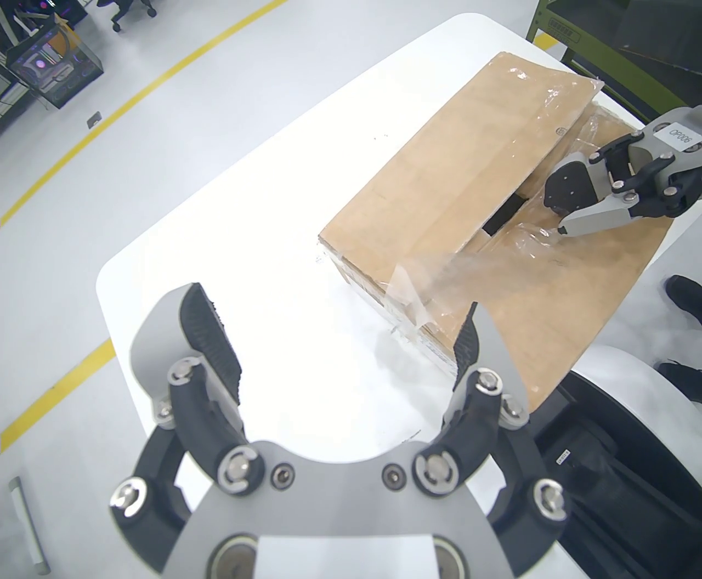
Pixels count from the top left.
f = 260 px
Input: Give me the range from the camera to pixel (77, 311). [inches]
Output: Approximately 50.0 in.
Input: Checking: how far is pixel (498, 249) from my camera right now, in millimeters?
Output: Approximately 234 mm.
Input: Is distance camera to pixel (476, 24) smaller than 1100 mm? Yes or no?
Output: Yes.
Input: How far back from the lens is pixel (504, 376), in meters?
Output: Approximately 0.089 m.
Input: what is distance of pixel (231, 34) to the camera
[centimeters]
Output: Approximately 165.6 cm.
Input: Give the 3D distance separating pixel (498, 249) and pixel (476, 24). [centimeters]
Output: Approximately 60.0 cm.
